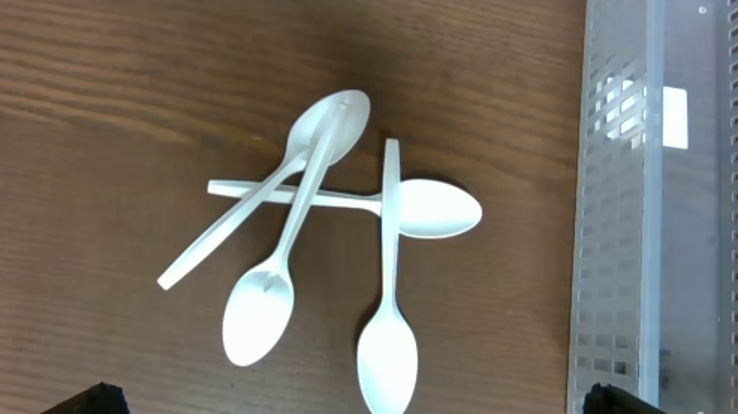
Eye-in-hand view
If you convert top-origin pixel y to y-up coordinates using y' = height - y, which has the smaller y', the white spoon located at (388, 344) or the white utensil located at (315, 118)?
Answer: the white spoon
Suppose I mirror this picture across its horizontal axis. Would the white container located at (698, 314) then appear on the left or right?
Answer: right
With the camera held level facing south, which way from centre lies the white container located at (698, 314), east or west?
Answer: west
